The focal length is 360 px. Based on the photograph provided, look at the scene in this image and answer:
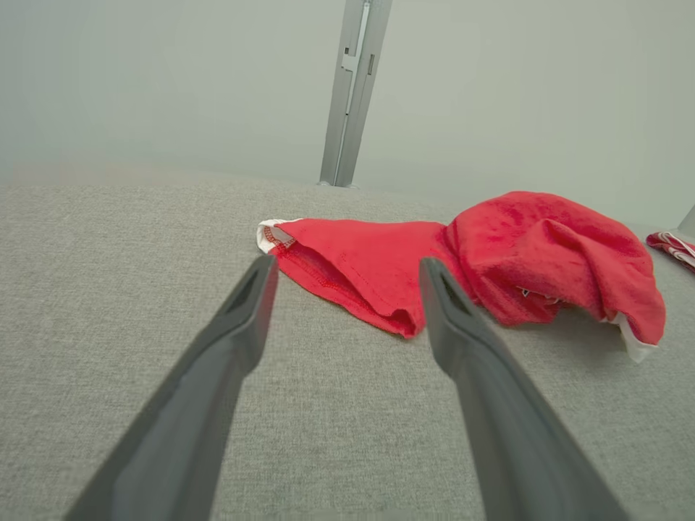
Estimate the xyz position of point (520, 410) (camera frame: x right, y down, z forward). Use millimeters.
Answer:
(31, 27, 64)

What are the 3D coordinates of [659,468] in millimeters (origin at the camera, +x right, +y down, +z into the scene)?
(190, 127, 213)

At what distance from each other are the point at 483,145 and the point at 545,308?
0.586 meters

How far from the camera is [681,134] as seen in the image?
2.647 feet

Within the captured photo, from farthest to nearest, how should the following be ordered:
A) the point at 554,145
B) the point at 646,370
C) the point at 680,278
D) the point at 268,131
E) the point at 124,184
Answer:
the point at 554,145 > the point at 268,131 > the point at 680,278 > the point at 124,184 > the point at 646,370

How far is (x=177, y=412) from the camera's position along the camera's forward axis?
0.205ft

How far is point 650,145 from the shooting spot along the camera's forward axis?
0.813 meters

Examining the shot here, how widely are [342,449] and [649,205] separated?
110.0 centimetres

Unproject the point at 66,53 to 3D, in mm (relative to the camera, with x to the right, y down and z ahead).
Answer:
(-488, -361, 569)

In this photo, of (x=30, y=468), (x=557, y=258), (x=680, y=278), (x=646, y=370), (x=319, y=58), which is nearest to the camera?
(x=30, y=468)

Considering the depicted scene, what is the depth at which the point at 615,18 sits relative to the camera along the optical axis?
0.645 meters

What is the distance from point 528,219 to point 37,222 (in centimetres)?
42.0

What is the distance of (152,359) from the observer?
202mm

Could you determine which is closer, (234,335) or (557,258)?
(234,335)

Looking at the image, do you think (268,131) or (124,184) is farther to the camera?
(268,131)

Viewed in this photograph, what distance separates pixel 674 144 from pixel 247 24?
983mm

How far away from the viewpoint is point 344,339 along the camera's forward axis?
0.786 ft

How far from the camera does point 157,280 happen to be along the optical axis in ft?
0.822

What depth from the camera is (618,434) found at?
8.85 inches

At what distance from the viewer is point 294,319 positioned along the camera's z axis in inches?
9.63

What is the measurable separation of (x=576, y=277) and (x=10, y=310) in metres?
0.371

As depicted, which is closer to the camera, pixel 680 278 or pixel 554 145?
pixel 680 278

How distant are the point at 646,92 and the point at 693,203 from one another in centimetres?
40.2
